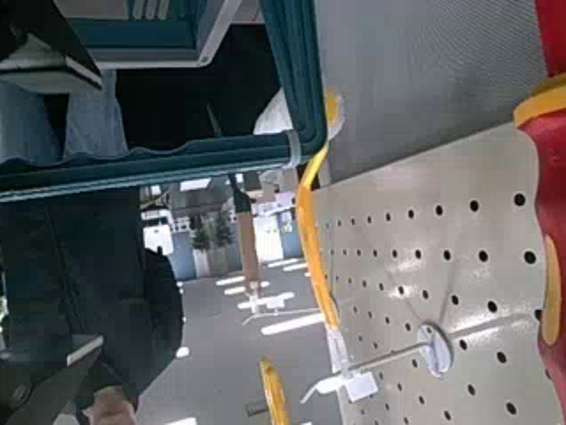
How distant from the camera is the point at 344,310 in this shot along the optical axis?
1.324 feet

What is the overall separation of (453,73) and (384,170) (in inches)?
3.19

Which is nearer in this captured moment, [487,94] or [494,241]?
[494,241]

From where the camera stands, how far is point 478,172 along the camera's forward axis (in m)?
0.211

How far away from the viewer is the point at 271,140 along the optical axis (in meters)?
0.162

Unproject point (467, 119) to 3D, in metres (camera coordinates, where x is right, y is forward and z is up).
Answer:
(0.122, 0.255, 0.062)

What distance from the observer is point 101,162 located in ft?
0.459

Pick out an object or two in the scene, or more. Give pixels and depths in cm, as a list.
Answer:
- teal bar (133, 169): 14.3 cm

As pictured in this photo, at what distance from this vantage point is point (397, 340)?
1.033ft

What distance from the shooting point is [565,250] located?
86mm

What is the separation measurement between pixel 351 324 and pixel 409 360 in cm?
9.5

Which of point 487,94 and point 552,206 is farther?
point 487,94

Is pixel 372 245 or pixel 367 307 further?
pixel 367 307

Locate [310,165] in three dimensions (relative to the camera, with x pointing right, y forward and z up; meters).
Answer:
(0.016, 0.224, 0.027)

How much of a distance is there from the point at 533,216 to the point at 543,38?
0.386 feet

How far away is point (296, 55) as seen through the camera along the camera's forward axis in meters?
0.165

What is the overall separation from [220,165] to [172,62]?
0.597 ft

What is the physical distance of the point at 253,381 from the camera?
3.534 m
